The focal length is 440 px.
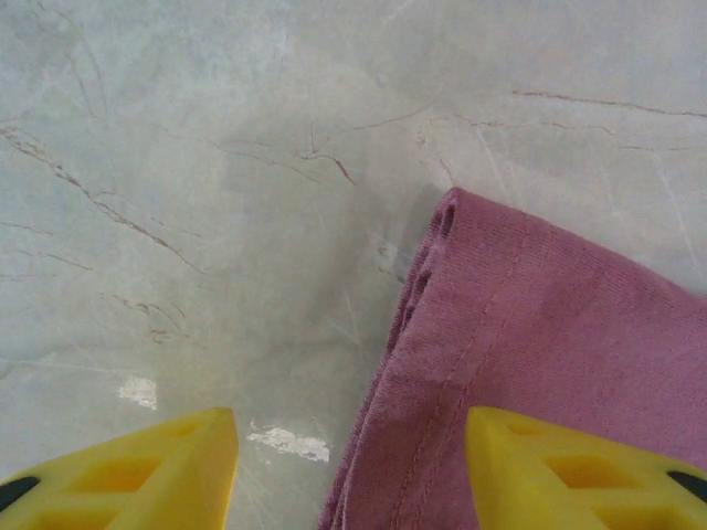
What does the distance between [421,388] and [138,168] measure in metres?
0.073

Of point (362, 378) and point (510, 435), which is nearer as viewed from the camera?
point (510, 435)

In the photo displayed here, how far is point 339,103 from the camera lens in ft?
0.288

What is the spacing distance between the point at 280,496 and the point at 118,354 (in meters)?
0.051

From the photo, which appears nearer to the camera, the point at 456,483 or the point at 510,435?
the point at 510,435

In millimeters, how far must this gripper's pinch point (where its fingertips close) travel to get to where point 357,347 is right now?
18

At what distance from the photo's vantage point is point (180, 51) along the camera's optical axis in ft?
0.270

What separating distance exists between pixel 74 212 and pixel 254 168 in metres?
0.037

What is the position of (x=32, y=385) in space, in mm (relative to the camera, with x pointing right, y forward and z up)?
(-68, 92, -26)

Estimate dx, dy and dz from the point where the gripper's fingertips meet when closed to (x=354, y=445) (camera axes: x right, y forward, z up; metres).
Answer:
(0.001, 0.008, -0.006)

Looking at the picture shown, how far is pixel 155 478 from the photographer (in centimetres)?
6.3

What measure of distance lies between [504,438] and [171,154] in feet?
0.269

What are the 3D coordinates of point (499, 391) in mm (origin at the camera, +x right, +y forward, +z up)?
(35, 98, -28)

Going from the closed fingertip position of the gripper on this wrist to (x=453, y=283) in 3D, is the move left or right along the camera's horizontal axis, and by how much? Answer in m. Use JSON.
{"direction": "right", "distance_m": 0.020}

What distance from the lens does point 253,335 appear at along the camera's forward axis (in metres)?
0.096

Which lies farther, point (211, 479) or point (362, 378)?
point (362, 378)

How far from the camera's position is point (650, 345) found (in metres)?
0.102

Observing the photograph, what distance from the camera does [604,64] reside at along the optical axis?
9.2cm

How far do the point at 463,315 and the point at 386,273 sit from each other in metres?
0.019

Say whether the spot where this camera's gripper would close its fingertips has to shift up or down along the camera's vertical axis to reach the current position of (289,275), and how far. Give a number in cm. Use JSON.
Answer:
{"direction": "up", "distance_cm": 3.3}

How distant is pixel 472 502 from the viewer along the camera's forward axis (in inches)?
4.19

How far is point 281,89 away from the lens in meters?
0.086

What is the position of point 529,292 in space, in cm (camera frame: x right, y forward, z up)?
(3.8, 8.9, -0.5)

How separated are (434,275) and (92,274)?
0.229 ft

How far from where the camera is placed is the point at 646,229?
0.101 metres
